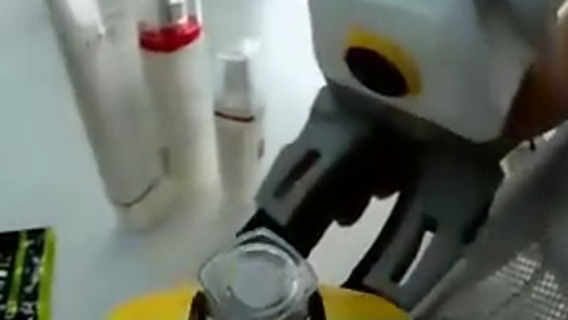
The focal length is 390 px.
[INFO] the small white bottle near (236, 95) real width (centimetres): 3.0
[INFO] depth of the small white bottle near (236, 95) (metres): 0.224
